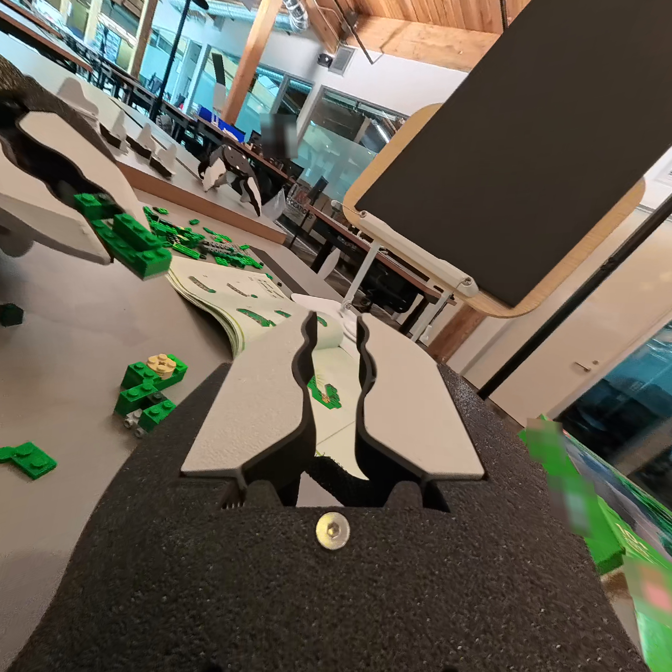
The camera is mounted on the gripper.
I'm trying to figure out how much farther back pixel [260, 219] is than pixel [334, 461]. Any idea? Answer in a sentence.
The gap is 0.54 metres.
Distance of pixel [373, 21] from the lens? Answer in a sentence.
The camera is 4.32 metres from pixel [373, 21].
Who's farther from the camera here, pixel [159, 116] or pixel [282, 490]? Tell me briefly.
Pixel [159, 116], by depth.
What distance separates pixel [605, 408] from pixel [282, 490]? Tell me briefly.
~4.06 metres
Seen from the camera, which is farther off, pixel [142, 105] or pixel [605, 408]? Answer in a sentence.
Pixel [142, 105] is deeper.
